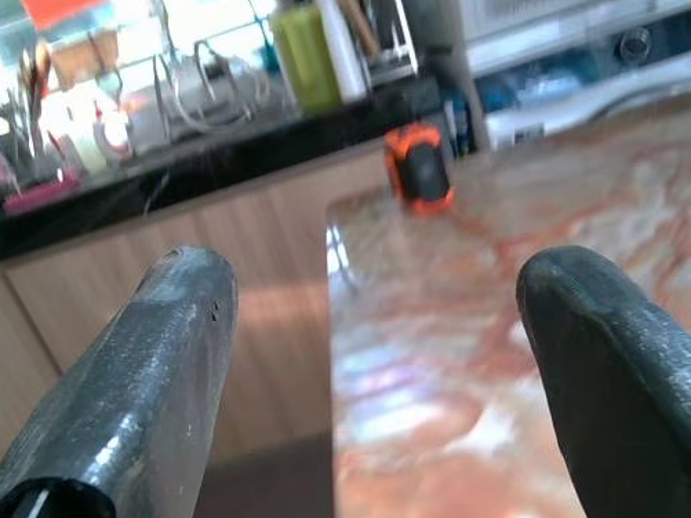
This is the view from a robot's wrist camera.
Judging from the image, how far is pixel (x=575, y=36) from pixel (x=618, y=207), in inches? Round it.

Approx. 23 in.

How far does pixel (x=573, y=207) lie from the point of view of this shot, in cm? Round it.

Approx. 54 cm.

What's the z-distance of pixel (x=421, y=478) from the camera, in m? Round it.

Approx. 0.28 m.

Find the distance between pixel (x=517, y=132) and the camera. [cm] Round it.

Approx. 102 cm.

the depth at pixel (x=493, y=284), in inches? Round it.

Approx. 18 in.

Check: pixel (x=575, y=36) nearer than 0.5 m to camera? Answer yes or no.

No.

